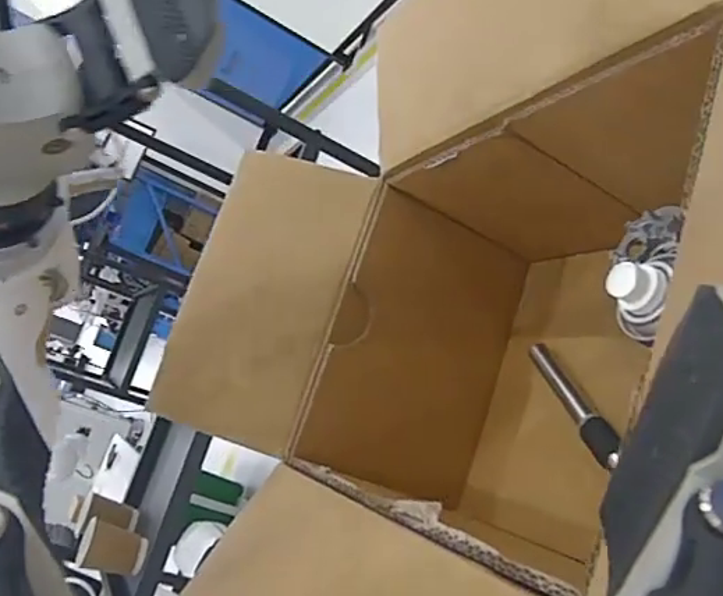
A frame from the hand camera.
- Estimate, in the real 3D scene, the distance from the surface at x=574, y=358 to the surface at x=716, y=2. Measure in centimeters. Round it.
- That's roughly 28 centimeters.
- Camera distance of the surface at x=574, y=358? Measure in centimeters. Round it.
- It's about 49 centimeters away.
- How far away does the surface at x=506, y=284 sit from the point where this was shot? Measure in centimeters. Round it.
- Looks like 57 centimeters.
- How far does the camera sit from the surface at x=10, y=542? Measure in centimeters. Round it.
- I'd estimate 8 centimeters.
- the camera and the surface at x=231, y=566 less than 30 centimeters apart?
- no
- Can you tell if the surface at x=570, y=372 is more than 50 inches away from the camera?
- no
